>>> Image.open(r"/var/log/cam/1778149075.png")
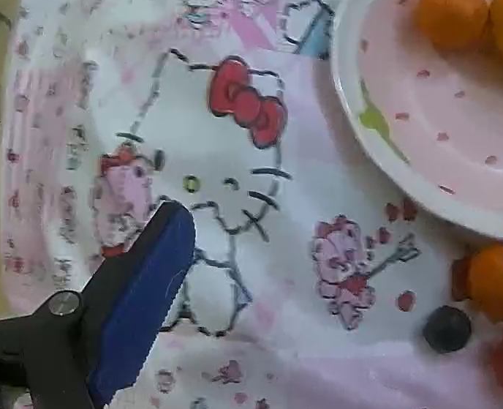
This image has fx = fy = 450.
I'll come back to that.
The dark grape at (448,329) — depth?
Approx. 0.194 meters
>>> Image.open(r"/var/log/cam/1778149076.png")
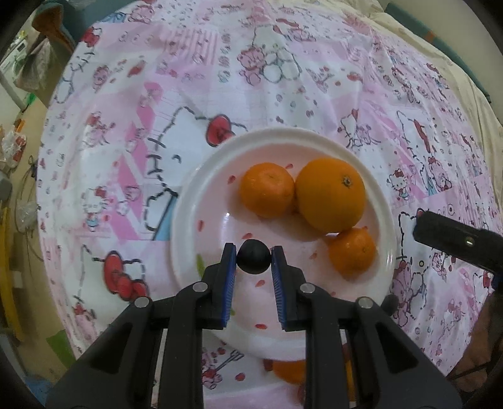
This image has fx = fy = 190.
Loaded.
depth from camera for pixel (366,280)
Approx. 0.149 meters
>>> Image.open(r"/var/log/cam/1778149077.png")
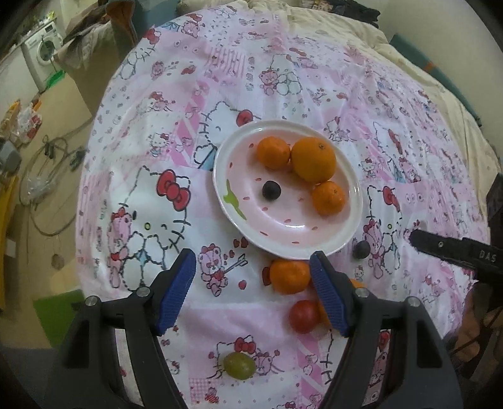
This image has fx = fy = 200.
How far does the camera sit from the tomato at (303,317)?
Approx. 0.173 meters
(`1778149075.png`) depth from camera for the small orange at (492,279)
Approx. 0.185 meters
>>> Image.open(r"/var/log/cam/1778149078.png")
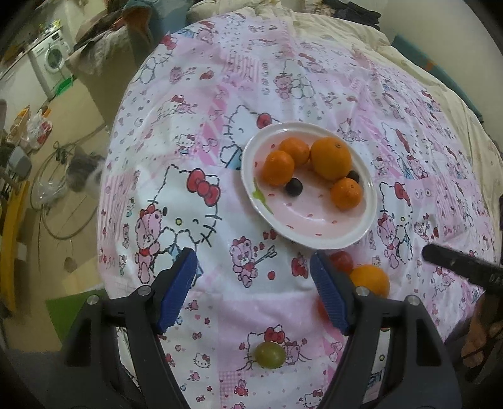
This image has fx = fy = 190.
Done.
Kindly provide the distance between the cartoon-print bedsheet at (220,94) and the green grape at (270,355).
Approx. 0.366 meters
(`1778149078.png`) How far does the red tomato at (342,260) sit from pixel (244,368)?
Approx. 0.164 meters
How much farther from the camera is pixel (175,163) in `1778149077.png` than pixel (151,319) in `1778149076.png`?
0.151 meters
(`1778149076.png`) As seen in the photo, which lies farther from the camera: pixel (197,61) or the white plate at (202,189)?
Pixel (197,61)
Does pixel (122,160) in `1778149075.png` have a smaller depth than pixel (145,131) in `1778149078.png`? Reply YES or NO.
YES
